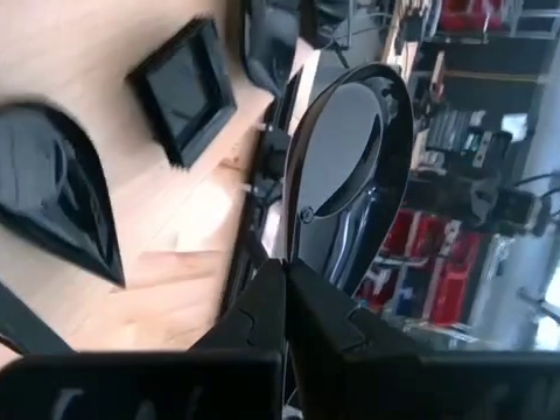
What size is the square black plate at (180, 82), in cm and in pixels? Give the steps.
True size ≈ 5.9 cm
Edge pixels: (166, 42), (212, 136)
Size in pixels = sqrt((212 - 166)^2 + (136 - 42)^2) = 105 px
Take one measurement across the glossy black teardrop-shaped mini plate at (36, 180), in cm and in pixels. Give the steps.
True size ≈ 5.0 cm
Edge pixels: (30, 240), (86, 135)
Size in pixels = sqrt((86 - 30)^2 + (240 - 135)^2) = 119 px
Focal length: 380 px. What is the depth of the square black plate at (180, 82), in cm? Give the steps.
Depth = focal length * true size / size in pixels = 380 * 5.9 / 105 = 21.4 cm
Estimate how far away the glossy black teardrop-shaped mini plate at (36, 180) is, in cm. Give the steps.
Depth = focal length * true size / size in pixels = 380 * 5.0 / 119 = 16.0 cm
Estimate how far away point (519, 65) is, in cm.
383.1
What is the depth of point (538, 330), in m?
3.74
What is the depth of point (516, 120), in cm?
390.8
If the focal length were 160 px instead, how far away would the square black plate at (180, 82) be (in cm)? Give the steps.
Depth = focal length * true size / size in pixels = 160 * 5.9 / 105 = 9.0 cm
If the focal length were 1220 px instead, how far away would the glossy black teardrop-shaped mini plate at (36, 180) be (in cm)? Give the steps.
Depth = focal length * true size / size in pixels = 1220 * 5.0 / 119 = 51.3 cm
